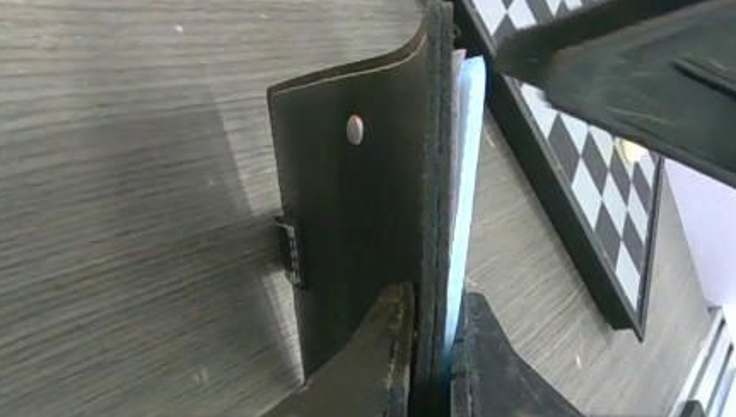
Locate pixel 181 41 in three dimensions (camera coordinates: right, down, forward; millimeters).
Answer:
(-61, -55, 253)

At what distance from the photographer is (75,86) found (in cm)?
21.7

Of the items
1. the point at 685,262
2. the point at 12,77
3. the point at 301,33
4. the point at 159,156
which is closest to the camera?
the point at 12,77

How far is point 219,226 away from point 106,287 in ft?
0.15

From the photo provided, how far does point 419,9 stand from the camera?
1.279 feet

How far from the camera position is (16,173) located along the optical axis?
0.646 ft

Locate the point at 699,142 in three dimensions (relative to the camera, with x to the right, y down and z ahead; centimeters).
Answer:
(9.2, -1.8, 19.6)

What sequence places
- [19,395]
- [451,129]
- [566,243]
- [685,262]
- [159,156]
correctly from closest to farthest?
[451,129], [19,395], [159,156], [566,243], [685,262]

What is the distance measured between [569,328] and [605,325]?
62 millimetres

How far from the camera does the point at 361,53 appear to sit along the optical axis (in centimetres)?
33.5

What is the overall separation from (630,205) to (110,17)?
40.9 centimetres

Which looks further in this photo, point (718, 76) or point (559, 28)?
point (559, 28)

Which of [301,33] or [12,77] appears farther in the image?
[301,33]

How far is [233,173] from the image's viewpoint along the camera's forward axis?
0.26 metres

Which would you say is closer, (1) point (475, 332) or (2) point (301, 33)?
(1) point (475, 332)

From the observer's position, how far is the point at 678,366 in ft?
1.95

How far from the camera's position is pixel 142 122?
0.23 metres

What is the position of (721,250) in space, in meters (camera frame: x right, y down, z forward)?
(0.373, 0.044, 0.741)

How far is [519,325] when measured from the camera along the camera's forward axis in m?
0.39

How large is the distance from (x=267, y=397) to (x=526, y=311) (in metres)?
0.20

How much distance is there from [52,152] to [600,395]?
0.36 meters

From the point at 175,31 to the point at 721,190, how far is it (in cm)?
63.6

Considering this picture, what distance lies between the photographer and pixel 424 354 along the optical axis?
0.10 metres
